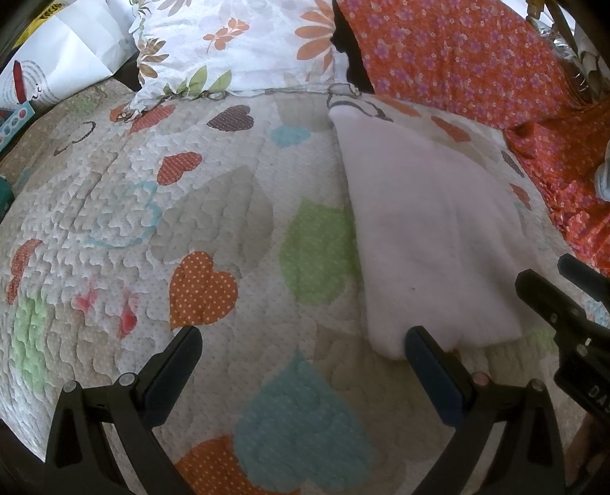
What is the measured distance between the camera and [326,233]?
19.3cm

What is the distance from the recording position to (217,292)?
0.16 m

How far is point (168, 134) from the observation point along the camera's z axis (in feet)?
0.91

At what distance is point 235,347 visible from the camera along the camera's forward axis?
13.7cm

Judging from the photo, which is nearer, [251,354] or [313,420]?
[313,420]

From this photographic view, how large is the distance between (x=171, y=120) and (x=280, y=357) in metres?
0.37

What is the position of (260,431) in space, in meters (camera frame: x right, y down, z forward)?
(-0.026, 0.107, 0.107)

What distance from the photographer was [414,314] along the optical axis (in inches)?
4.64

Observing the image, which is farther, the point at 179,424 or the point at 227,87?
the point at 227,87

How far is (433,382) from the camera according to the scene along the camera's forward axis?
2.73 inches

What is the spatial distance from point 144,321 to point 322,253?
0.473ft

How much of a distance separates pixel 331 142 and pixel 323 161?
43 millimetres

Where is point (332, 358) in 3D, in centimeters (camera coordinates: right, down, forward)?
(1.7, 6.9, 13.7)

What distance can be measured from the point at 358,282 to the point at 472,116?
613 mm

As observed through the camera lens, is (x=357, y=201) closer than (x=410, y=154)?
Yes

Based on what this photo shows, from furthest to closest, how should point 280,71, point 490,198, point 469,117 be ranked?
point 469,117 → point 280,71 → point 490,198

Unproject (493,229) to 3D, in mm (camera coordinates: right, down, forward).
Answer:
(170, -18, 167)

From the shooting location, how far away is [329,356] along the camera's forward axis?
5.44 inches

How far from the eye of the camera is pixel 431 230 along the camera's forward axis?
5.92 inches

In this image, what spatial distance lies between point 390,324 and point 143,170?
30.5 centimetres

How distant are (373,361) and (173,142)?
1.104 ft

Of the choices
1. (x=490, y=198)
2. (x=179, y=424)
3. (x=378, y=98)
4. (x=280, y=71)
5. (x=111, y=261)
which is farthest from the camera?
(x=378, y=98)

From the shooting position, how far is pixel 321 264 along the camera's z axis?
6.94 inches
